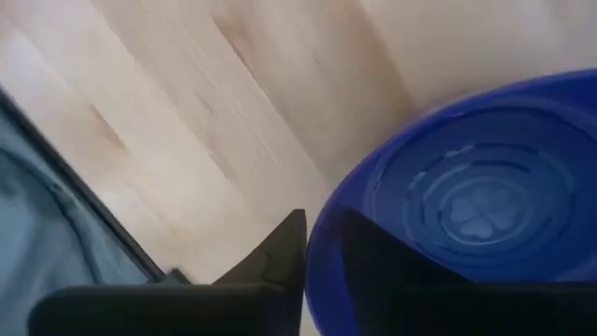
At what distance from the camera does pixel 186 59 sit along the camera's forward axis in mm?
134

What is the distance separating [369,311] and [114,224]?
0.192 meters

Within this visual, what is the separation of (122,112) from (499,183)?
0.585 feet

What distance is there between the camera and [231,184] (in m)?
0.154

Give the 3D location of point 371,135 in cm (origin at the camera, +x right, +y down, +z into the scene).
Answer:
(2.8, -1.3, 11.9)

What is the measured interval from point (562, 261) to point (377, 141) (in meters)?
0.083

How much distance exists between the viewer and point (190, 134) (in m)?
0.150

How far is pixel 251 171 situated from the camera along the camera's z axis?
0.147 metres

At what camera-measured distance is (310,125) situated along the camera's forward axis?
12.6 cm

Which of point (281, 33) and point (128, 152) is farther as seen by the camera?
point (128, 152)

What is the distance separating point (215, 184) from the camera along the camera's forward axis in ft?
0.519

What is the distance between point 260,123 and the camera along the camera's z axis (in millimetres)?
134

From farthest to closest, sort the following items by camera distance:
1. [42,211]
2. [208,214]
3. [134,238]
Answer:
[42,211]
[134,238]
[208,214]

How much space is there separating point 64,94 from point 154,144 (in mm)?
64

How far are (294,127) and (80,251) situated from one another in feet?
0.698

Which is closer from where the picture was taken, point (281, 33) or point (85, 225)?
point (281, 33)

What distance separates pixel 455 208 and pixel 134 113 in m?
0.159

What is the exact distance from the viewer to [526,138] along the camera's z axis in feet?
0.336

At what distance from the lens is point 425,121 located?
0.351 ft

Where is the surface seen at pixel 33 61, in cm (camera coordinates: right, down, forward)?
(-14.8, -6.0, 16.8)

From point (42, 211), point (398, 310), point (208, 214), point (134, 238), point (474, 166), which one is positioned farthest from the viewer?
point (42, 211)

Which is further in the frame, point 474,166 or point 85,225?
point 85,225

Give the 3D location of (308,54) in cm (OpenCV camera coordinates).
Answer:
(0.4, -4.3, 11.5)
